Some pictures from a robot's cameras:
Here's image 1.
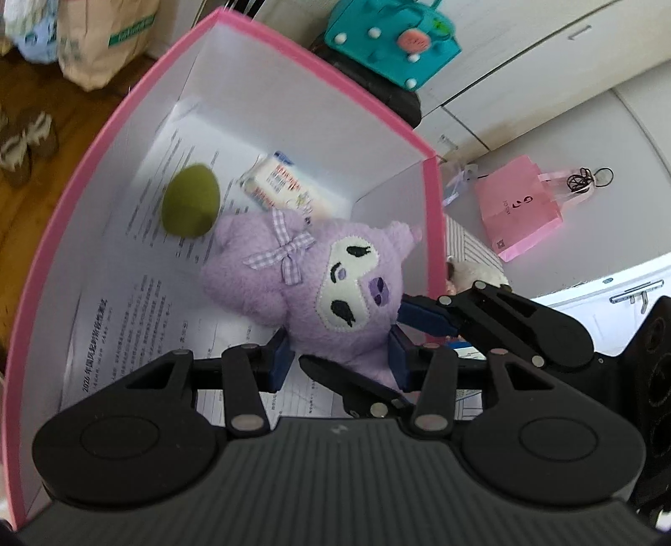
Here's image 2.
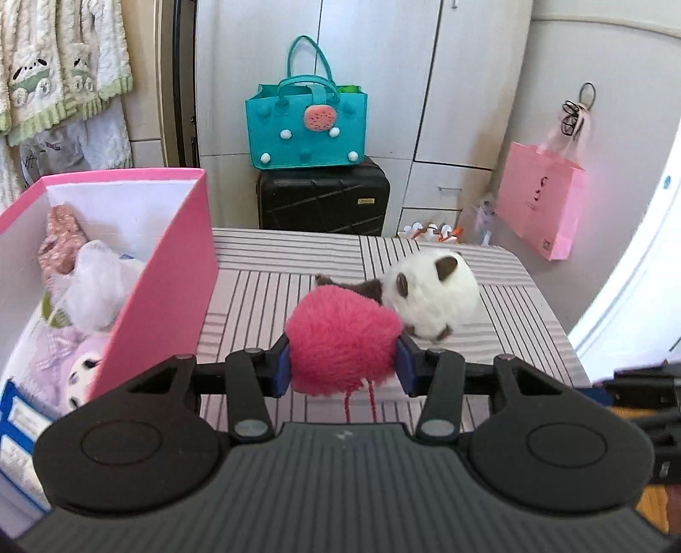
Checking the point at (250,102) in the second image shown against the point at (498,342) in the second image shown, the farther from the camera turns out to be the point at (250,102) in the second image shown.
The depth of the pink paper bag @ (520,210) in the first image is 905mm.
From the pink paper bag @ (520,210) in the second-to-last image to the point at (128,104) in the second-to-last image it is 1069mm.
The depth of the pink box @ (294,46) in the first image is 174mm.
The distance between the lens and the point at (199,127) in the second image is 835mm.
